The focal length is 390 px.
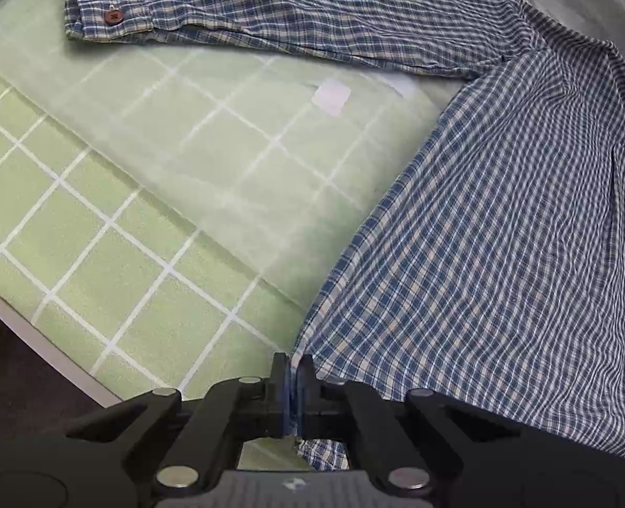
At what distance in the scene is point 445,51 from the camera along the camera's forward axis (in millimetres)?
285

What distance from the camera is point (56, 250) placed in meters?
0.163

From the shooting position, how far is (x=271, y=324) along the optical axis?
193 mm

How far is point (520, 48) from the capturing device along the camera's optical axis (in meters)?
0.340

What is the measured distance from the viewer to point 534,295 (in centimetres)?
26.7

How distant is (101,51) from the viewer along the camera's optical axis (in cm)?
19.4

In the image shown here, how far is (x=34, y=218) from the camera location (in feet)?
0.529

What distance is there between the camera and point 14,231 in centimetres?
15.6

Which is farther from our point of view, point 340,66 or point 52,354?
point 340,66

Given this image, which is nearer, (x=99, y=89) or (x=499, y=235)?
(x=99, y=89)

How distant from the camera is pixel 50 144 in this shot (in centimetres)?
17.2

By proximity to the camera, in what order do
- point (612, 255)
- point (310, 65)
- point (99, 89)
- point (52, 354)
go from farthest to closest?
point (612, 255) → point (310, 65) → point (99, 89) → point (52, 354)

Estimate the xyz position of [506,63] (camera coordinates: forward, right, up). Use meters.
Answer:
(0.301, 0.180, 0.176)

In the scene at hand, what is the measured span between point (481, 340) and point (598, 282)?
17.8 cm

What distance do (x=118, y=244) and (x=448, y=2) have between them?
0.387 metres

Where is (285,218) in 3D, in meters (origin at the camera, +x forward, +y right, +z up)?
(0.210, -0.014, 0.019)

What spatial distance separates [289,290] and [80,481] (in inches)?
6.10

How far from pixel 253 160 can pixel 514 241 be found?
197 mm

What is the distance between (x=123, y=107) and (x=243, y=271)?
11.6cm

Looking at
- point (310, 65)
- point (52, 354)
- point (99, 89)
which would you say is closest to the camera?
point (52, 354)

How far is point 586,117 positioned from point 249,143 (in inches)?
16.67

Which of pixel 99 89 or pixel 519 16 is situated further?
pixel 519 16

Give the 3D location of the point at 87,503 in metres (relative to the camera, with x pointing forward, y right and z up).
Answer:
(0.045, -0.035, -0.039)
